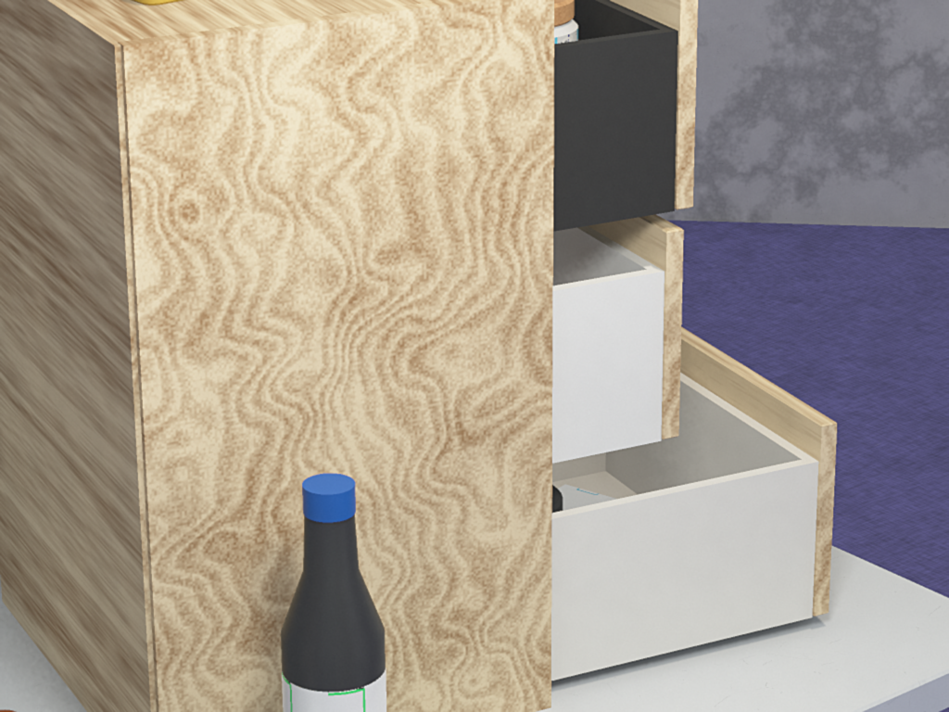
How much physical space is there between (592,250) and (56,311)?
1.158ft

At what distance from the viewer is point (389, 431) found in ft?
5.52

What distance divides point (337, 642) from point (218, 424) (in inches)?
5.92

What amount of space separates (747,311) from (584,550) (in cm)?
251.1

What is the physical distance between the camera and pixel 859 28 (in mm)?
4538

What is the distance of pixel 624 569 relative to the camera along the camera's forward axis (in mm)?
1817

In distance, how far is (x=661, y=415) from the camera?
179.0 centimetres

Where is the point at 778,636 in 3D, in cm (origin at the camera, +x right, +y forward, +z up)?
(20.6, 189.8, -19.1)

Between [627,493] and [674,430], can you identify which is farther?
[627,493]

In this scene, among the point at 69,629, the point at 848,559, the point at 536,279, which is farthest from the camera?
the point at 848,559

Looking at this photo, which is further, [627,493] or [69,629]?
[627,493]

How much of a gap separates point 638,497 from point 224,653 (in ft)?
0.98

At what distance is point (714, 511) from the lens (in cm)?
183.5

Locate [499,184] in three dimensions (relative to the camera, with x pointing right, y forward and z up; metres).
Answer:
(0.015, 1.660, 0.102)

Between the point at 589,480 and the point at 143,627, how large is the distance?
1.763 feet

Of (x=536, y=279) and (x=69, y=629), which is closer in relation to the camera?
(x=536, y=279)

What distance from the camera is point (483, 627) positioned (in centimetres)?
176.1

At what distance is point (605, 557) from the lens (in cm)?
180.7

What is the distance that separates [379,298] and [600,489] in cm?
49.2

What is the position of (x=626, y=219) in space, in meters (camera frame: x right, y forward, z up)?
(0.094, 1.729, 0.085)

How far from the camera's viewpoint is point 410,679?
1.75m

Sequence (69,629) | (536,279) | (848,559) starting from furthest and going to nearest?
(848,559) → (69,629) → (536,279)

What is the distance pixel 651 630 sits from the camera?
6.050 ft
